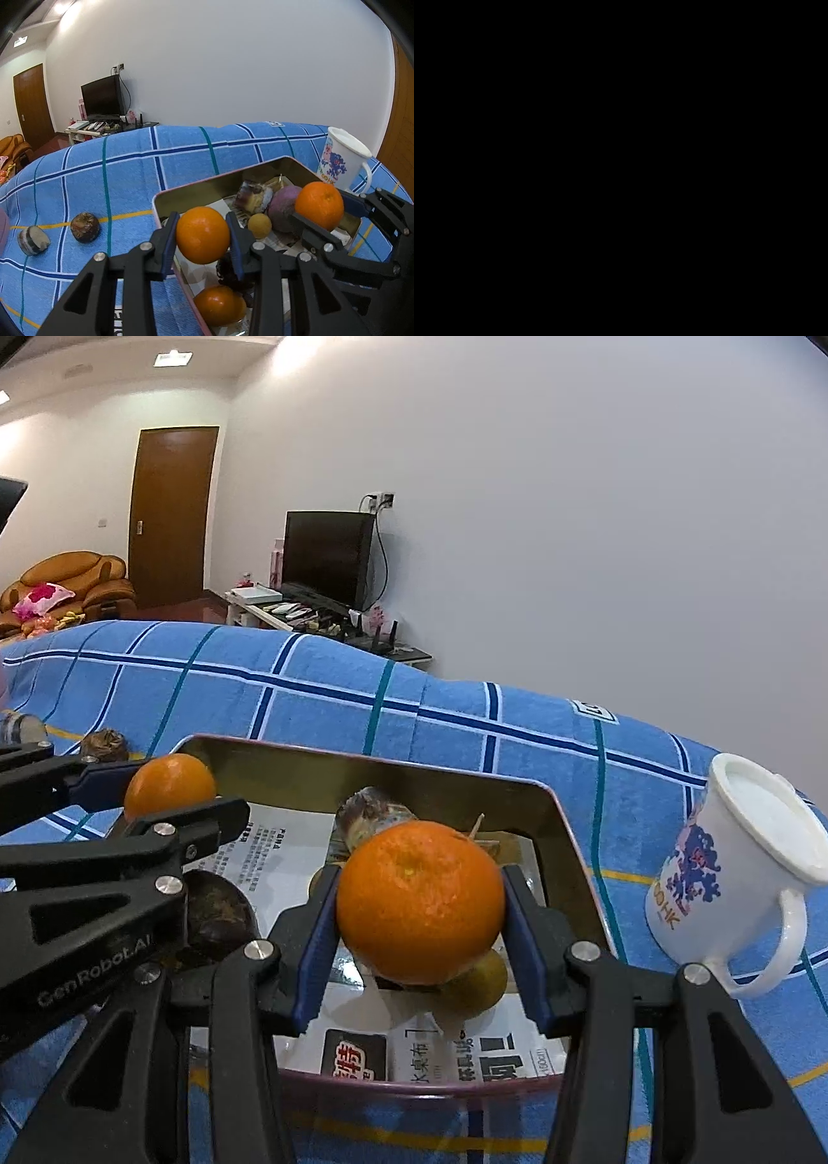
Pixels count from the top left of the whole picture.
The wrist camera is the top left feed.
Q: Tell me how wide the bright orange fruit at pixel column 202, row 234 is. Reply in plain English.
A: Approximately 3.5 cm.
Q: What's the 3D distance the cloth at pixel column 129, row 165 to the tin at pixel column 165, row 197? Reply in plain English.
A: I get 8.8 cm.
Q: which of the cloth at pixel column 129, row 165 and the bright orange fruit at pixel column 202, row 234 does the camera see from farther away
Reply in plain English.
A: The cloth is the more distant one.
